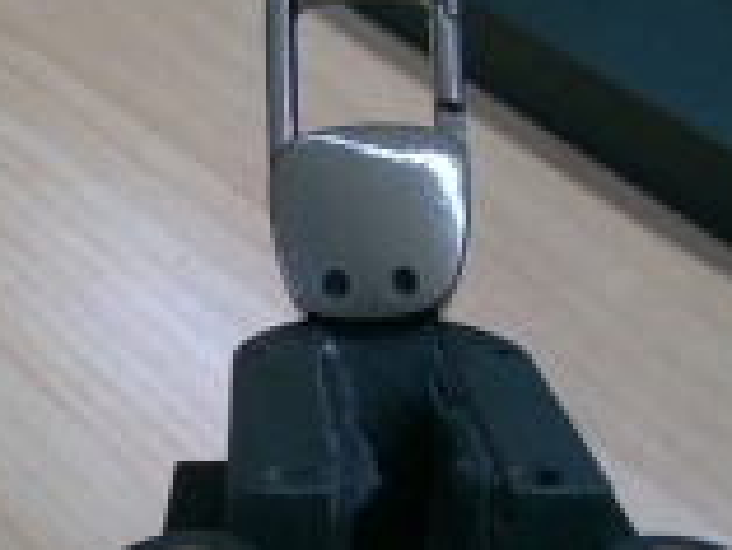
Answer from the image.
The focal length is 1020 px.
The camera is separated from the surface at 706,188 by 9.9 inches.
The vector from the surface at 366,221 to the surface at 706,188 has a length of 6.4 inches.
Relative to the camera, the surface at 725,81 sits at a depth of 11.3 inches.
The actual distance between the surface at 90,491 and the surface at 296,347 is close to 5.3 inches.
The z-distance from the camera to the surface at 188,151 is 10.9 inches.
